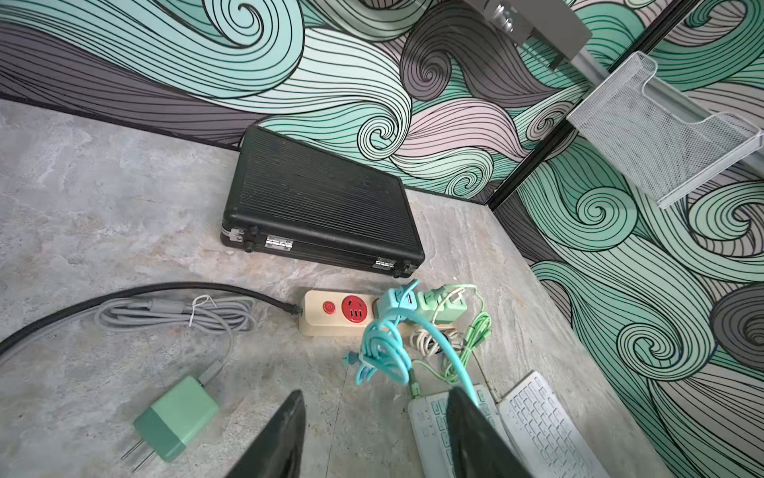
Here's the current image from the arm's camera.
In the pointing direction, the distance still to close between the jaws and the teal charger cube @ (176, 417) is 7.3 centimeters.
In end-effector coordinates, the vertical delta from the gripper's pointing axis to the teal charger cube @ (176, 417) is 12.8 centimeters down.
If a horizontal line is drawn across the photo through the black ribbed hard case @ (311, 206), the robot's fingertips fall below it.
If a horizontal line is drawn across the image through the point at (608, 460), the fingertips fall above it.
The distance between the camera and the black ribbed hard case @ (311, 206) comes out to 38.4 centimeters.
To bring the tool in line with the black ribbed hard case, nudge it left.
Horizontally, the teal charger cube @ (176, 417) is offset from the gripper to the left.
